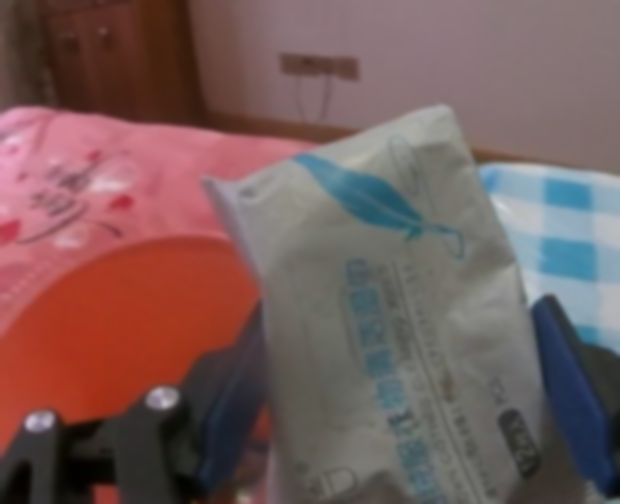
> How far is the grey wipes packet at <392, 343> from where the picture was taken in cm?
Its depth is about 11.1 cm.
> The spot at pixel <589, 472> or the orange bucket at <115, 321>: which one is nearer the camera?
The spot at pixel <589, 472> is nearer the lens.
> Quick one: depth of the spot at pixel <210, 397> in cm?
It's 8.8 cm away.
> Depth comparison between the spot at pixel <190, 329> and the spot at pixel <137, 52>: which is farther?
My answer is the spot at pixel <137, 52>.
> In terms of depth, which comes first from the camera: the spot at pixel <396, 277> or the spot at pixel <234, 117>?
The nearer one is the spot at pixel <396, 277>.
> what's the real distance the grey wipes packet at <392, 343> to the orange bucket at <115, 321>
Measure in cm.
Around 24.1 cm.
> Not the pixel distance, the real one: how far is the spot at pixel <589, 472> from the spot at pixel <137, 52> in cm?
Somewhere around 199.6 cm.
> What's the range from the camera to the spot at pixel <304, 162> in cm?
Approximately 12.8 cm.
